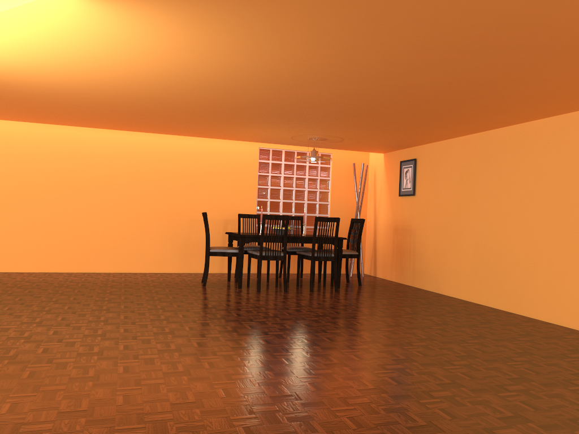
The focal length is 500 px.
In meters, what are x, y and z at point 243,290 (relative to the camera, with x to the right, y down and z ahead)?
(-0.48, 0.77, 5.24)

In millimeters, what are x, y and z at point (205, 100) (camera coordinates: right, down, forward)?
(-689, -958, 4115)

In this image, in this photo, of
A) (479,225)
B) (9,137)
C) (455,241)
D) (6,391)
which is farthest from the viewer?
(9,137)

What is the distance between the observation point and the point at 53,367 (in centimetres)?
246

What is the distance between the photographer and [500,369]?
2740mm

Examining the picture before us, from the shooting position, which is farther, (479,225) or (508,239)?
(479,225)

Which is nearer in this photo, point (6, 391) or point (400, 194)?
point (6, 391)

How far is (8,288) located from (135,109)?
208cm

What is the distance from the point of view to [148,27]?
254 cm

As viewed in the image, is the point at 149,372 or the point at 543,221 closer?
the point at 149,372

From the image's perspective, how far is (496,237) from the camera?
4.77 meters

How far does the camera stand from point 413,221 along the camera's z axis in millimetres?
6160

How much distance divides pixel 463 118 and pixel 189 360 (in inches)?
125

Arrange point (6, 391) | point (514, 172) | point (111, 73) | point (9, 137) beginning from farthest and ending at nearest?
point (9, 137) > point (514, 172) > point (111, 73) > point (6, 391)

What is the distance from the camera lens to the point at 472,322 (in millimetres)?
4021

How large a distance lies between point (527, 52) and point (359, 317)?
2.27m

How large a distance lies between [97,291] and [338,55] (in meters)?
3.27

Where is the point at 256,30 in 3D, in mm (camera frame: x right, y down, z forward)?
(-163, -937, 2522)

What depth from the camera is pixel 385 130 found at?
514 centimetres

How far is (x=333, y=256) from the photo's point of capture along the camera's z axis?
5427 mm

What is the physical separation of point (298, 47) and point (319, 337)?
5.96ft

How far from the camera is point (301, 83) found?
3.48 meters

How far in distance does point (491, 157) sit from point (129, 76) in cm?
340
